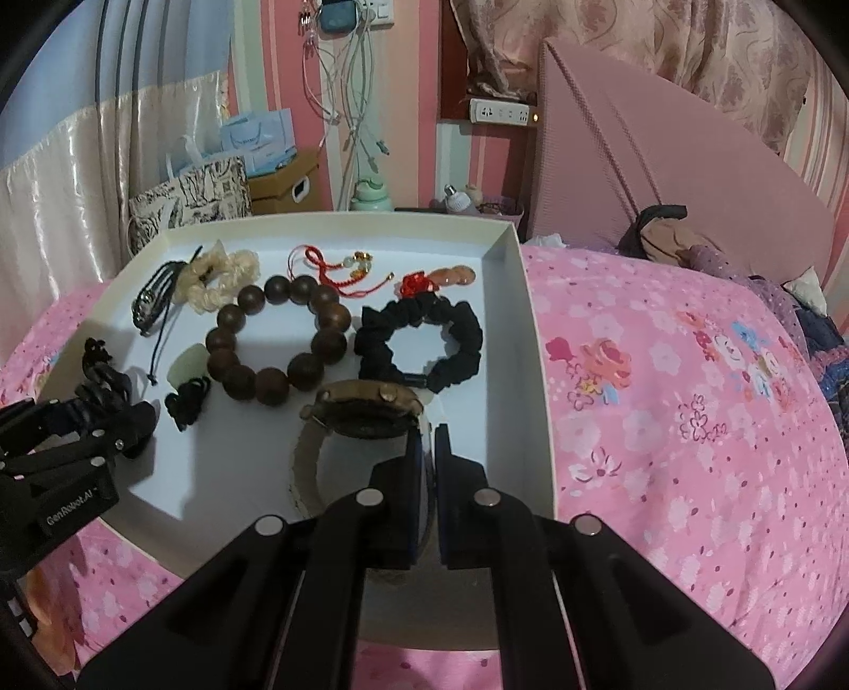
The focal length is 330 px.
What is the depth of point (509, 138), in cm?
70.3
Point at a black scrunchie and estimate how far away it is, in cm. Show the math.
Location: (429, 308)
Edge pixels: (360, 328), (480, 351)
Size in pixels = √((480 - 360)² + (351 - 328)²) = 122 px
Real size ≈ 6.3 cm
Distance from the camera = focal length · real size / size in pixels = 330 · 6.3 / 122 = 17.0 cm
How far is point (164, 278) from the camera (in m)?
0.200
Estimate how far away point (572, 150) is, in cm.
59.6
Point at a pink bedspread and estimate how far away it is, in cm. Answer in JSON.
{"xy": [694, 427], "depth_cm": 13.6}
